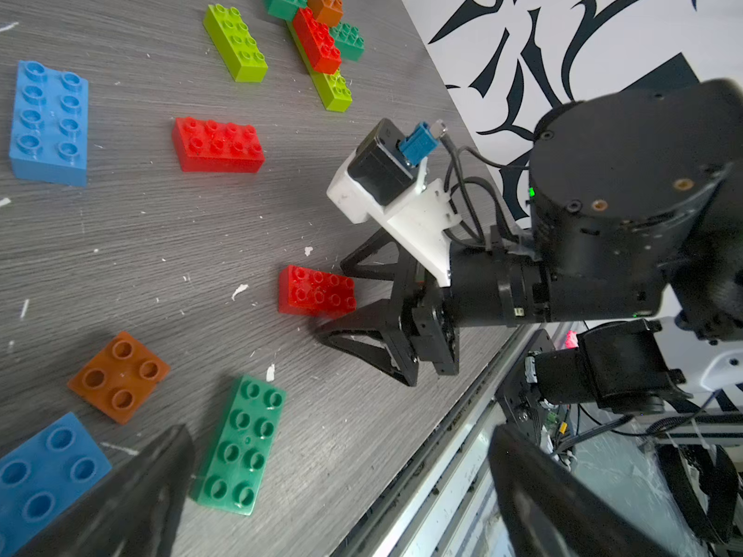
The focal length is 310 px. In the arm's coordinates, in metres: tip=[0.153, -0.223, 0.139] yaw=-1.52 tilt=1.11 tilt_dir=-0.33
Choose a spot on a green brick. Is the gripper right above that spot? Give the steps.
Green brick: pixel (229, 476)
Going straight down, the gripper lands at: (222, 449)
Error right in the image ≈ 0.006 m
Error up in the image ≈ -0.012 m
Image right, in the arm's axes = (cos(yaw), sin(yaw)) = (cos(-1.52), sin(-1.52)) = (0.051, -0.999)
Image up, in the arm's axes = (-sin(yaw), cos(yaw)) = (0.999, 0.051)
Move = error right × image right + error up × image up = 0.006 × (0.051, -0.999) + (-0.012) × (0.999, 0.051) = (-0.012, -0.007) m
New position = tip + move = (0.153, -0.223) + (-0.012, -0.007) = (0.141, -0.230) m
Distance to move = √((-0.012)² + (-0.007)²) = 0.014 m
Lined up (within 0.02 m)? 0.014 < 0.02, so yes
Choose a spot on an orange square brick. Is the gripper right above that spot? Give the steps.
Orange square brick: pixel (118, 379)
Going straight down, the gripper lands at: (222, 449)
Error right in the image ≈ -0.057 m
Error up in the image ≈ 0.029 m
Image right, in the arm's axes = (cos(yaw), sin(yaw)) = (cos(-1.52), sin(-1.52)) = (0.051, -0.999)
Image up, in the arm's axes = (-sin(yaw), cos(yaw)) = (0.999, 0.051)
Move = error right × image right + error up × image up = -0.057 × (0.051, -0.999) + 0.029 × (0.999, 0.051) = (0.026, 0.058) m
New position = tip + move = (0.153, -0.223) + (0.026, 0.058) = (0.179, -0.165) m
Distance to move = √(0.026² + 0.058²) = 0.064 m
Lined up (within 0.02 m)? 0.064 ≥ 0.02, so no
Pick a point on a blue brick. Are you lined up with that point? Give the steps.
Blue brick: pixel (49, 122)
Going straight down, the gripper lands at: (222, 449)
Error right in the image ≈ -0.126 m
Error up in the image ≈ 0.154 m
Image right, in the arm's axes = (cos(yaw), sin(yaw)) = (cos(-1.52), sin(-1.52)) = (0.051, -0.999)
Image up, in the arm's axes = (-sin(yaw), cos(yaw)) = (0.999, 0.051)
Move = error right × image right + error up × image up = -0.126 × (0.051, -0.999) + 0.154 × (0.999, 0.051) = (0.147, 0.134) m
New position = tip + move = (0.153, -0.223) + (0.147, 0.134) = (0.300, -0.089) m
Distance to move = √(0.147² + 0.134²) = 0.199 m
Lined up (within 0.02 m)? 0.199 ≥ 0.02, so no
